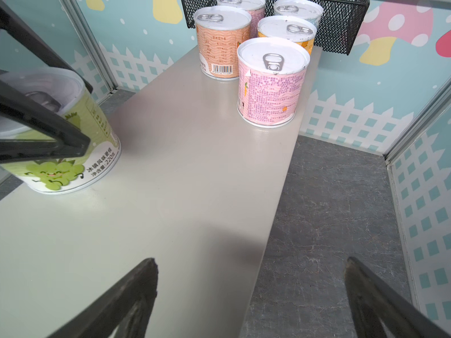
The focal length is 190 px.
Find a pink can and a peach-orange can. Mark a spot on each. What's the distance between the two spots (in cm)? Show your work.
Pink can: pixel (273, 60), depth ≈ 19.0 cm
Peach-orange can: pixel (222, 23), depth ≈ 24.1 cm
Offset in the image plane ≈ 9.2 cm
Depth offset = 24.1 − 19.0 = 5.1 cm
Total distance = √(offset in the image plane² + depth offset²) = √(9.2² + 5.1²) = 10.5 cm
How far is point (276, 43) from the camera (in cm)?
21.7
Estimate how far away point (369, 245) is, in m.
0.50
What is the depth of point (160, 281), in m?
0.13
